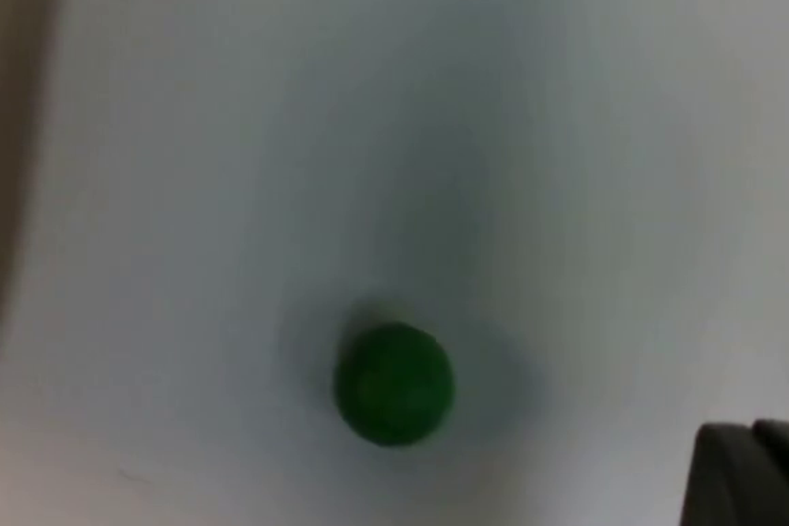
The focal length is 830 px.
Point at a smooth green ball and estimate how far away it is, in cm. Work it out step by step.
Pixel: (395, 376)
Opposite edges: (349, 423), (441, 346)
Apparent size = sqrt((441 - 349)**2 + (423 - 346)**2) = 120 px
Actual size ~ 4.4 cm
Depth = focal length * actual size / apparent size = 830 * 4.4 / 120 = 30.4 cm
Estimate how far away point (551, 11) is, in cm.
33.2
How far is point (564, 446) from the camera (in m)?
0.313
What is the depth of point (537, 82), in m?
0.329
